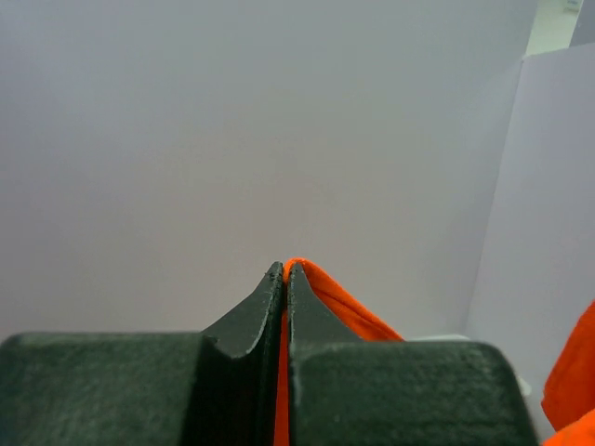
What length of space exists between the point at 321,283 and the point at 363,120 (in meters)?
0.748

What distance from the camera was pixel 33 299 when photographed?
2.235 feet

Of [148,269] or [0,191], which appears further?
[148,269]

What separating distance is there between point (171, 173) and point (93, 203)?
153 mm

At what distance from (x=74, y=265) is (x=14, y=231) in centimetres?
11.3

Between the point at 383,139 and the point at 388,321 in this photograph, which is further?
the point at 388,321

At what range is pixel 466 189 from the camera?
100.4 cm

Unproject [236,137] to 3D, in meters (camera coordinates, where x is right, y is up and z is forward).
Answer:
(-0.137, 0.181, 0.744)

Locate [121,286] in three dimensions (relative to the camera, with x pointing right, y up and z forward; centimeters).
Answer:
(-37.1, -12.4, 73.4)

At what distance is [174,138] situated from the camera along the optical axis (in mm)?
702

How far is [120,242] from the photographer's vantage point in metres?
0.712

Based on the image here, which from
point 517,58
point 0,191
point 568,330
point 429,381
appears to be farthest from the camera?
point 517,58

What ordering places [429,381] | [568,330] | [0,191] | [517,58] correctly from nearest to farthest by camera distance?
[429,381]
[0,191]
[568,330]
[517,58]

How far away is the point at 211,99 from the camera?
2.324 feet

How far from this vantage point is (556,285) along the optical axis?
887mm

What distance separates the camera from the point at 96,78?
63.0cm

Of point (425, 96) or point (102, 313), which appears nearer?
point (102, 313)

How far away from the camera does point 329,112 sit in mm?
803

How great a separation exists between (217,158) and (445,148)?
0.588 metres

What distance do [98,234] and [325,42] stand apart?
60.4 cm

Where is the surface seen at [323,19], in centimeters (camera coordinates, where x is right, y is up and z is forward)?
(4.3, 42.8, 74.7)

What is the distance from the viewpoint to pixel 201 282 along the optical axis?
793 mm

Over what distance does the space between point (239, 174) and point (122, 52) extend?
301 mm
